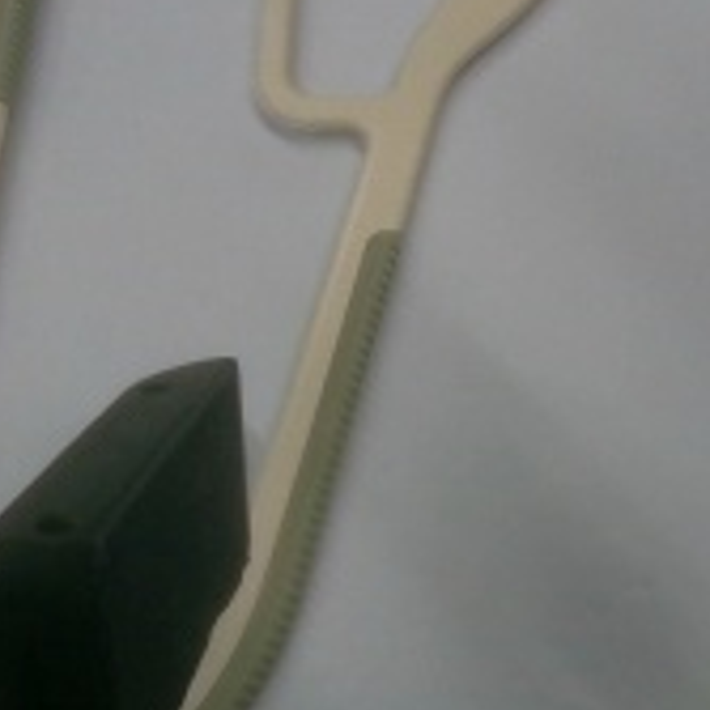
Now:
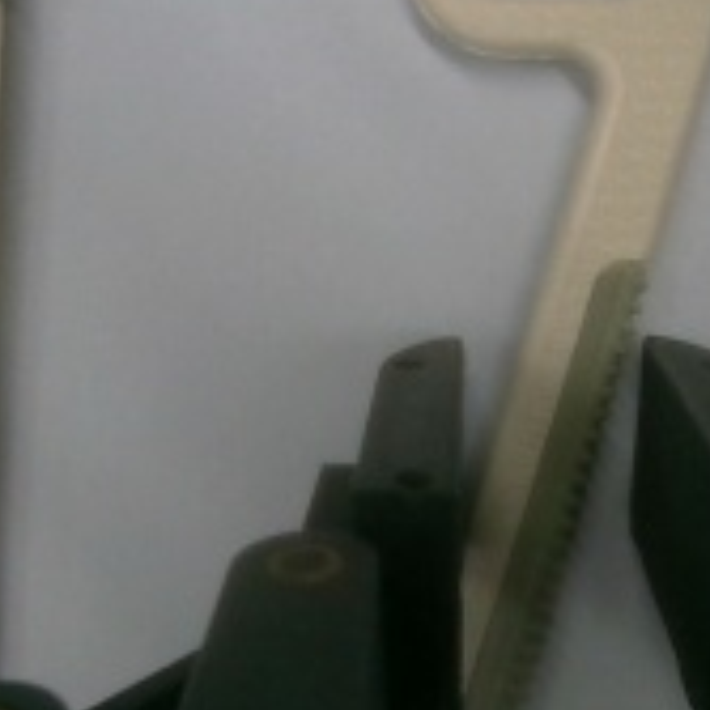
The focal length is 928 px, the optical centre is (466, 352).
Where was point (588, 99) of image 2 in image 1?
[362, 156]
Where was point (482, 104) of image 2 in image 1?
[300, 156]
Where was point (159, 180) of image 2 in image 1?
[95, 206]
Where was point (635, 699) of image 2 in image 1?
[413, 519]
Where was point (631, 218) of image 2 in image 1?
[391, 209]
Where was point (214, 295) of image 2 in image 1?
[127, 271]
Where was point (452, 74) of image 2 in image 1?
[282, 141]
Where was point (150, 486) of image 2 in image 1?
[73, 394]
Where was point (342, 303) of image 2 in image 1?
[210, 272]
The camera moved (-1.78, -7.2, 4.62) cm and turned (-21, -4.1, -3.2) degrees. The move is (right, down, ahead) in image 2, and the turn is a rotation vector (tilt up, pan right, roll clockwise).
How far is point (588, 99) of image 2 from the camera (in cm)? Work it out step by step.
Same point in image 1: (362, 156)
Lens distortion: small
Corrected for the turn = (362, 156) rotated by (21, 4.1, 3.2) degrees = (441, -251)
Parallax in y = -251 - 99 = -350 px
Pixels from centre = -251 - 352 = -603 px
Depth = (focal length · move down - pixels from centre · move ahead) / parallax = (928 · (-7.2) - (-603) · 4.62) / (-350) = (-6681.6 - (-2785.86)) / (-350) = -3895.74 / (-350) = 11.1 cm
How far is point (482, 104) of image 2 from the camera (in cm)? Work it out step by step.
Same point in image 1: (300, 156)
Lens distortion: small
Corrected for the turn = (300, 156) rotated by (21, 4.1, 3.2) degrees = (370, -253)
Parallax in y = -253 - 104 = -357 px
Pixels from centre = -253 - 352 = -605 px
Depth = (focal length · move down - pixels from centre · move ahead) / parallax = (928 · (-7.2) - (-605) · 4.62) / (-357) = (-6681.6 - (-2795.1)) / (-357) = -3886.5 / (-357) = 10.9 cm
